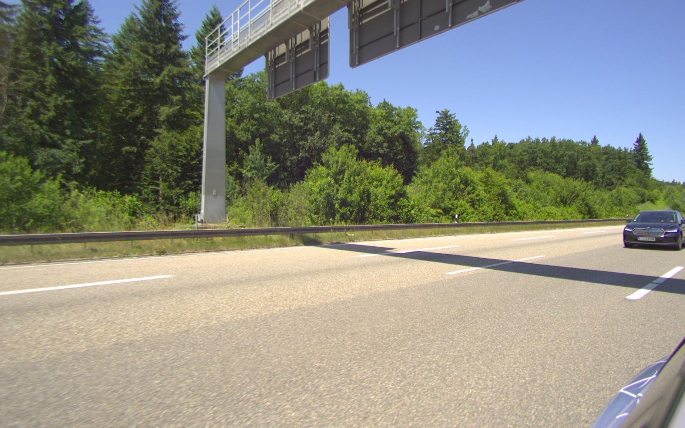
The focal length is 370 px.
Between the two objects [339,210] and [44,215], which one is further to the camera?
[339,210]

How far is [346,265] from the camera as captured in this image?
33.0 feet

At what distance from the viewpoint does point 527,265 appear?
10114 mm

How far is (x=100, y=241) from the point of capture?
12.2m

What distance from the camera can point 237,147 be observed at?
49229mm

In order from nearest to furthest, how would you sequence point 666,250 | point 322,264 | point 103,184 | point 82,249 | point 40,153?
point 322,264, point 82,249, point 666,250, point 40,153, point 103,184

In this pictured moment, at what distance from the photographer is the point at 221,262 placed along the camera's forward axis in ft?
34.5

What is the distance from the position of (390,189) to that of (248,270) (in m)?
19.8

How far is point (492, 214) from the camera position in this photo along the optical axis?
33.9 m

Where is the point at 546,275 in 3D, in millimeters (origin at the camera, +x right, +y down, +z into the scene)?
(4728, 1374, 8594)

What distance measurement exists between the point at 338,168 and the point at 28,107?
27.5m

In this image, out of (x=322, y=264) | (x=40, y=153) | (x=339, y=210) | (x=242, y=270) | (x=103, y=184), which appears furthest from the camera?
(x=103, y=184)

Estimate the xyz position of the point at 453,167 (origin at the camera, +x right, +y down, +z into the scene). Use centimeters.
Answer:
(1003, -403, 3337)

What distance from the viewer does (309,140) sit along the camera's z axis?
153 ft

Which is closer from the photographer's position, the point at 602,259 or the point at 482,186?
the point at 602,259

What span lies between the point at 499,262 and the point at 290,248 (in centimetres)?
771

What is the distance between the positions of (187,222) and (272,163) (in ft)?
108

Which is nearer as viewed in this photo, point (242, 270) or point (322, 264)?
point (242, 270)

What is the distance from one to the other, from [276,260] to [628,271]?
9.36 m

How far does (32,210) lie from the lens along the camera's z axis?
1502 centimetres

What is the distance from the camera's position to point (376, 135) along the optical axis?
56.7 m

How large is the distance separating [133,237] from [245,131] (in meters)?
33.2

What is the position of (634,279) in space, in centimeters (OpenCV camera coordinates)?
(646, 139, 824)
